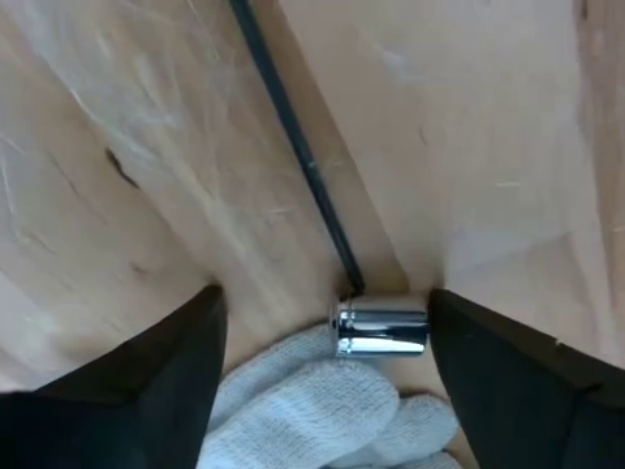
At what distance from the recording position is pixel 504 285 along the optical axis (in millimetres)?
106

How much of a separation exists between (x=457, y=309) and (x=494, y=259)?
18 mm

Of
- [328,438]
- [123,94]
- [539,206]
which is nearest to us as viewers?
[123,94]

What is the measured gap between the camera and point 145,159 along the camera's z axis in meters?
0.080

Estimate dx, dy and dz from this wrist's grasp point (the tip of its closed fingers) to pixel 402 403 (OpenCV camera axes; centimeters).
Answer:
(2.1, 2.9, 1.1)

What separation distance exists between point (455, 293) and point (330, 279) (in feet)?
0.098

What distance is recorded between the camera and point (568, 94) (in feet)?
0.266

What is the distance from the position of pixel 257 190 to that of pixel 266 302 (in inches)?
1.19

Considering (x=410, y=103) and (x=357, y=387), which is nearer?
(x=410, y=103)

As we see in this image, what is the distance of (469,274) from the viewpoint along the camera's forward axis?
103 mm

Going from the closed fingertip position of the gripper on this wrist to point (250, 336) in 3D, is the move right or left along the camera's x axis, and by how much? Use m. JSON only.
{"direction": "left", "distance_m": 0.020}

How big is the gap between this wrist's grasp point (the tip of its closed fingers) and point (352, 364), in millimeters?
15

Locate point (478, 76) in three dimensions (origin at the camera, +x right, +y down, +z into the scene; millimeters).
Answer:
(30, -29, 78)

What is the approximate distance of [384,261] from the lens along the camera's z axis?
9.8 centimetres

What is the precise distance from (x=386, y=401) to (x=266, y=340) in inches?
1.41

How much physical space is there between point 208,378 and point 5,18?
0.075 m

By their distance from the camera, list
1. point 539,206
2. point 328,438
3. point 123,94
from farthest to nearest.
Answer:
point 328,438 → point 539,206 → point 123,94

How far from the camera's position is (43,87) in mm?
71

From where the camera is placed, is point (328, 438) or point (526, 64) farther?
point (328, 438)

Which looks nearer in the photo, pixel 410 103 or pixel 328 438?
pixel 410 103

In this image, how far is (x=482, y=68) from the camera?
0.252 ft

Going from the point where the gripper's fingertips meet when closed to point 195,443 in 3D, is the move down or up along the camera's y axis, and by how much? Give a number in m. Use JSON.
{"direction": "down", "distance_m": 0.023}

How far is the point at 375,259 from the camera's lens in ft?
0.321

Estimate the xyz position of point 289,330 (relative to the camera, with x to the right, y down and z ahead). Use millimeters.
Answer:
(-6, 24, 107)

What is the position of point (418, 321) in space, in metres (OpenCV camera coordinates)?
(0.025, 0.020, 0.100)

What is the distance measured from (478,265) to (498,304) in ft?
0.049

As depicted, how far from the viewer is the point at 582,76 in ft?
0.261
